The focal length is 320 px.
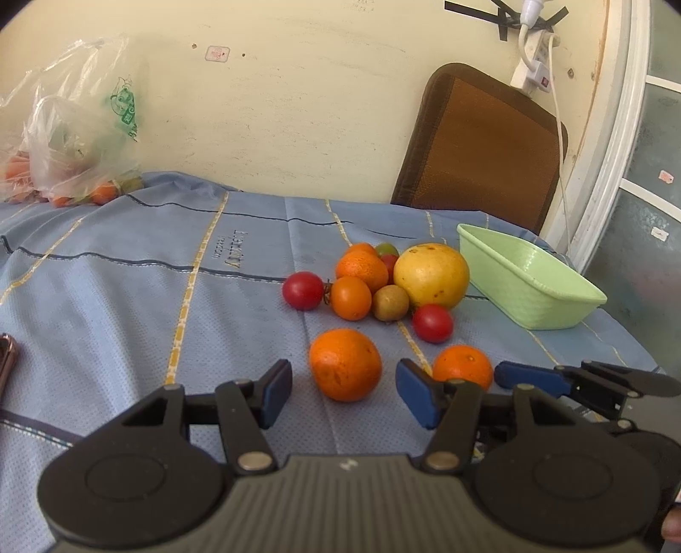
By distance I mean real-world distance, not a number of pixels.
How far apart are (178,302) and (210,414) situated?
0.13 m

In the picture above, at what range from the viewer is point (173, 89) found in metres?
0.34

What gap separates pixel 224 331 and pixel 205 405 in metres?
0.10

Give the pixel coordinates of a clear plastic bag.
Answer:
(72, 132)

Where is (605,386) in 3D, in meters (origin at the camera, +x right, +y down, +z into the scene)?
(0.145, 0.053, 0.129)

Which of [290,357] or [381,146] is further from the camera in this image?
[381,146]

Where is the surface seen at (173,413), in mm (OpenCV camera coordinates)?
(-49, 34, 74)

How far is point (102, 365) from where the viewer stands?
0.418ft

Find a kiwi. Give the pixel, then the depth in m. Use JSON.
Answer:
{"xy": [391, 302], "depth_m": 0.227}

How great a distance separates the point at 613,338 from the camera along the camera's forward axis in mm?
331

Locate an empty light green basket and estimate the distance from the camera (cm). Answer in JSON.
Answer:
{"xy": [530, 280], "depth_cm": 25.4}

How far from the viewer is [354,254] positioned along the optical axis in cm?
24.3

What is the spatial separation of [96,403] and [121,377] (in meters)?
0.02

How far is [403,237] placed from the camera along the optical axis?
44.0 cm

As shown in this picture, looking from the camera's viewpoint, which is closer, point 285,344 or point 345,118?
point 285,344

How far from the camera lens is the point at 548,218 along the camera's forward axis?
0.62 meters

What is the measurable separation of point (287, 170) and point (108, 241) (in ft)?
0.98

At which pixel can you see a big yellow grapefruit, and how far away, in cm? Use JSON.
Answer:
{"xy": [431, 274], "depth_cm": 23.0}

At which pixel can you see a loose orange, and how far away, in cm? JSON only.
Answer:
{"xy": [344, 364], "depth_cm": 14.2}

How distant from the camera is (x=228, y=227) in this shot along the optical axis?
324mm

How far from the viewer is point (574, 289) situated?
347 mm

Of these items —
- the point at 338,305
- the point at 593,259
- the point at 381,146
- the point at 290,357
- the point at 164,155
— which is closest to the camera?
the point at 290,357
